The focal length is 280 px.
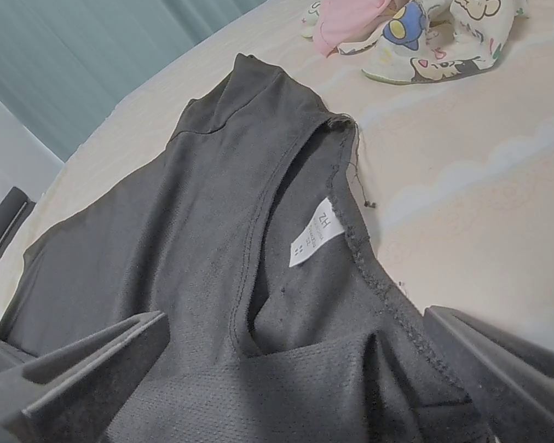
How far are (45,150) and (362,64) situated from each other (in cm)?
275.5

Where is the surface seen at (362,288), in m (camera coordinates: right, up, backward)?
(0.035, -0.028, -0.115)

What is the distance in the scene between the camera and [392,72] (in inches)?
6.72

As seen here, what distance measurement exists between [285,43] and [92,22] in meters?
1.706

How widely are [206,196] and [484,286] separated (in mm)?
192

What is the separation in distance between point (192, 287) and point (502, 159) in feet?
0.595

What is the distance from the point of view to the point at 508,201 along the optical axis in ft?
0.324

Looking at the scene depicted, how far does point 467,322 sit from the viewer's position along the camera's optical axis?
78 millimetres

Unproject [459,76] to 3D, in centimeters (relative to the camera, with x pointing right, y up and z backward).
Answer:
(12.2, 9.2, -15.0)

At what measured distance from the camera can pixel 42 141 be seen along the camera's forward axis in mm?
2006

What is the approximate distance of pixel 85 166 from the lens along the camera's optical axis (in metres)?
0.690

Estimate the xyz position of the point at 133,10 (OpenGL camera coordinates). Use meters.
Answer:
(-0.836, 1.151, -1.222)

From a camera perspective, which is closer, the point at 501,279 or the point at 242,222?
the point at 501,279

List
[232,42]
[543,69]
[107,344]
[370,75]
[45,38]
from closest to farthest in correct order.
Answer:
[107,344]
[543,69]
[370,75]
[232,42]
[45,38]

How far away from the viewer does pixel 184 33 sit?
1338 millimetres

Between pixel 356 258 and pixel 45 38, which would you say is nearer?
pixel 356 258

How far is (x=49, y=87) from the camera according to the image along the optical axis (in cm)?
161.7

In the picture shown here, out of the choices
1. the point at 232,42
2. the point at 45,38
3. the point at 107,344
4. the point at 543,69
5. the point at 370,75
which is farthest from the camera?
the point at 45,38

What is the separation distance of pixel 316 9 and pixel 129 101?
1136 mm

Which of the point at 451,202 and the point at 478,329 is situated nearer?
the point at 478,329

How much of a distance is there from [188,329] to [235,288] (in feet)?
0.122

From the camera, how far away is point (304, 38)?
34.0cm

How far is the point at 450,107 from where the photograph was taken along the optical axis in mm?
142
